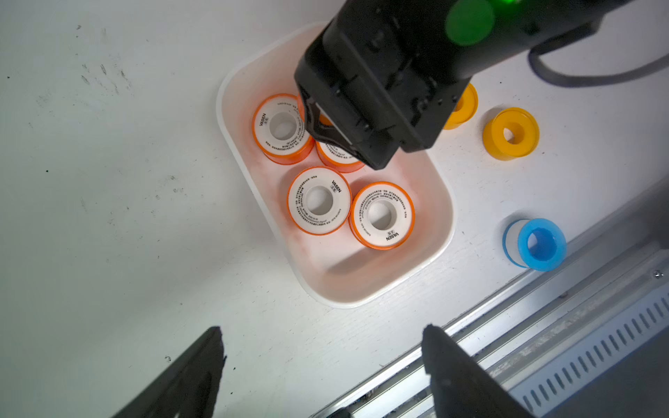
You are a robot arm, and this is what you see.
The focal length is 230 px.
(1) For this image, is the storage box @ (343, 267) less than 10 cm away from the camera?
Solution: No.
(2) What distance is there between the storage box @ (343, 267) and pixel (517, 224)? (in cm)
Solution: 20.7
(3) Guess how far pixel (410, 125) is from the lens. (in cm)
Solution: 10.0
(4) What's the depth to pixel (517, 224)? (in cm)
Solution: 27.1
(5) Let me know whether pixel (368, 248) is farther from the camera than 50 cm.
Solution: No.
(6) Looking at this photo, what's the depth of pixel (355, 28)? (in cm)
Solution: 8.8
